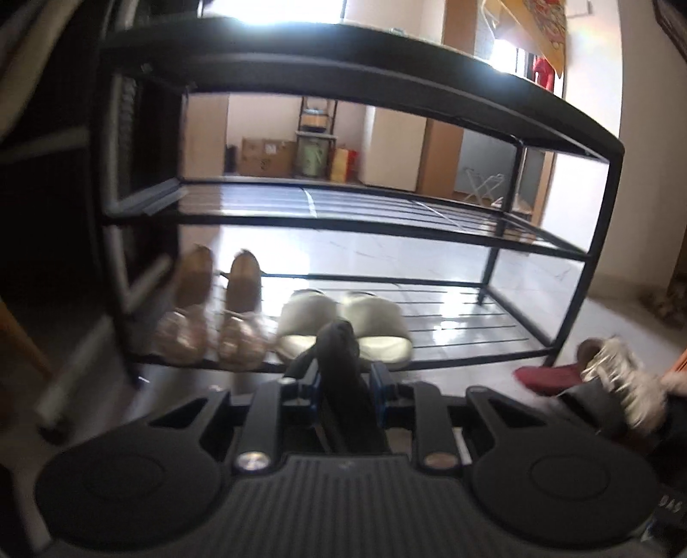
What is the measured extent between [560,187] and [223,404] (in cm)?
147.8

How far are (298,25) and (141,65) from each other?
0.192 metres

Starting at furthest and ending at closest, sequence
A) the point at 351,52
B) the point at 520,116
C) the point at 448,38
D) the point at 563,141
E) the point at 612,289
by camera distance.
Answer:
the point at 448,38, the point at 612,289, the point at 563,141, the point at 520,116, the point at 351,52

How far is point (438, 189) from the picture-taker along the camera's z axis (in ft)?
8.276

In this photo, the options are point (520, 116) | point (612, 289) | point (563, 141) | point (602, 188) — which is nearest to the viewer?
point (520, 116)

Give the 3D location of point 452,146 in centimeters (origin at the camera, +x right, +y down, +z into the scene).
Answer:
(90.5, -122.2, 237.6)

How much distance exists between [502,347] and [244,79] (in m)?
0.690

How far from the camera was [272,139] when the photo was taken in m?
2.376

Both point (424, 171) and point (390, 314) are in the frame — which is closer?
point (390, 314)

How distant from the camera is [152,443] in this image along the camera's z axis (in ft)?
0.188

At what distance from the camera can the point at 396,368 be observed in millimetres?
433

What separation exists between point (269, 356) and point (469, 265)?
890mm

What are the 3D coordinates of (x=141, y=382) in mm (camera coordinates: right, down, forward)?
(-303, 134, 392)

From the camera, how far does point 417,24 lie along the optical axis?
2.274 m

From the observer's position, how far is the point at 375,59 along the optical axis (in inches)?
9.91

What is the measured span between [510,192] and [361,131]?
2428 millimetres

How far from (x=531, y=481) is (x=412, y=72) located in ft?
1.117

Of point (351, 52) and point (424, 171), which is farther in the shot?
point (424, 171)

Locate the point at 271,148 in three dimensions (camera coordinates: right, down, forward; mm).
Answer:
(-602, -1173, 2380)

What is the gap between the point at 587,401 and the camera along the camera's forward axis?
0.336 m

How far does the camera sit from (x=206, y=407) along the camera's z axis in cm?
7.8

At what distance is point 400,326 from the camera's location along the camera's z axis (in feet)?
1.570

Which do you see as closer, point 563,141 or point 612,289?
point 563,141
